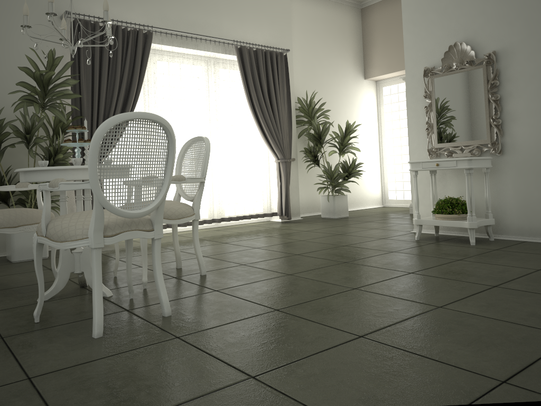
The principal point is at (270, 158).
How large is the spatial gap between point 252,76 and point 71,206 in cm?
304

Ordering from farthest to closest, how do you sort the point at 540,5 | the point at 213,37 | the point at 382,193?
the point at 382,193 → the point at 213,37 → the point at 540,5

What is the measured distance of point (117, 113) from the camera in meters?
5.43

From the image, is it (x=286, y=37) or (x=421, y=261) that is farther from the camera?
(x=286, y=37)

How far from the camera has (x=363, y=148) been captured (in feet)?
29.4

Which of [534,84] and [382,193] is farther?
[382,193]

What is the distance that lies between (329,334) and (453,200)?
297 centimetres

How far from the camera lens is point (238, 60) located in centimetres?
661

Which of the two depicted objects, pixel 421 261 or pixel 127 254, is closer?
pixel 127 254

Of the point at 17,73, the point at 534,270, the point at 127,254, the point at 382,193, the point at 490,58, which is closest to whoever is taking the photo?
the point at 127,254

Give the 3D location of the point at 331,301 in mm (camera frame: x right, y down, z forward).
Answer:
(343, 799, 2624)

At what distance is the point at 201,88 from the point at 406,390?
213 inches

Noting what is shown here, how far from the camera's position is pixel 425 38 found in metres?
5.20

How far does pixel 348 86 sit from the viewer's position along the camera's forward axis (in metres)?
8.81

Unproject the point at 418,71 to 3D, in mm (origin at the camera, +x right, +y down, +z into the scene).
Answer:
(1676, -986, 5274)

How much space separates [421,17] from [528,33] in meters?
1.21

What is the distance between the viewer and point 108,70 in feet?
18.1

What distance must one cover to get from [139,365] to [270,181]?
17.1ft

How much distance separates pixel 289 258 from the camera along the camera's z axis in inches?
158

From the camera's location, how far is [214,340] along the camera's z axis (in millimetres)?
2069

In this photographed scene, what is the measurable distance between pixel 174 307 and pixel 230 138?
4179mm

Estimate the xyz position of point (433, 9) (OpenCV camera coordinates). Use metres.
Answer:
(1.79, -1.63, 5.12)

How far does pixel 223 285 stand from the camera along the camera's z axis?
3126mm
